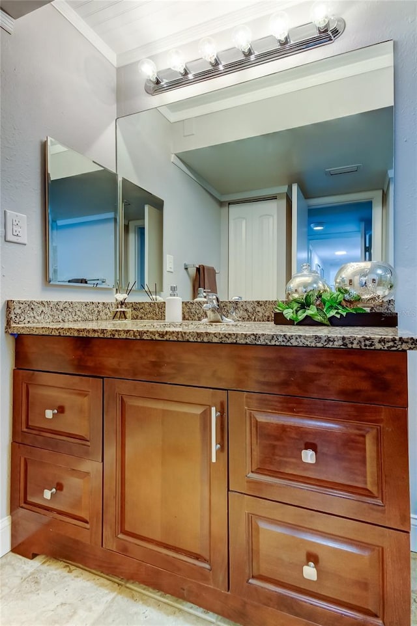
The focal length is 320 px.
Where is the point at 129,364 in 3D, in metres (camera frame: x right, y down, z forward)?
(-0.24, 0.16, 1.00)

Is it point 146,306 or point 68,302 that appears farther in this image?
point 146,306

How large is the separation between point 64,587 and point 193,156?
185cm

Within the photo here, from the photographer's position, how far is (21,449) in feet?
3.98

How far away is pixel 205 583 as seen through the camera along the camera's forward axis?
2.97 ft

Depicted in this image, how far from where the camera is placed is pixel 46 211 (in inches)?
54.9

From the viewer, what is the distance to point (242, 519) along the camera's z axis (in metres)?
0.85

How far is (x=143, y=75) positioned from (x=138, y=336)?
1.57m

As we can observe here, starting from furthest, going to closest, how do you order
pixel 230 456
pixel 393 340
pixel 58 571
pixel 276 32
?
pixel 276 32
pixel 58 571
pixel 230 456
pixel 393 340

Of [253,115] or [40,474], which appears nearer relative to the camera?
[40,474]

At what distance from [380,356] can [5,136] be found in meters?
1.50

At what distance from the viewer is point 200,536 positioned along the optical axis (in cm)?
91

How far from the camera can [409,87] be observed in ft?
4.13

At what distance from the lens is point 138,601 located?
3.34ft

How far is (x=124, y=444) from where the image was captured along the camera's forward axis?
3.33 feet

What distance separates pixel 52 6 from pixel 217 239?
4.11ft

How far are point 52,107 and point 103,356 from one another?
3.89ft

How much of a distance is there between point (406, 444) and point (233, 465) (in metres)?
0.42

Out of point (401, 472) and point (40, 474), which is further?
point (40, 474)

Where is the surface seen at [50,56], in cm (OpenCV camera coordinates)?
(-70, -114, 143)

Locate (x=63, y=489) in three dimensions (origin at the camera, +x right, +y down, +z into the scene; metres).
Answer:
(-0.51, 0.62, 1.12)

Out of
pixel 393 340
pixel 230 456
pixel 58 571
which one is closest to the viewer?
pixel 393 340

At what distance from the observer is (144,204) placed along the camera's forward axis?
5.84 ft
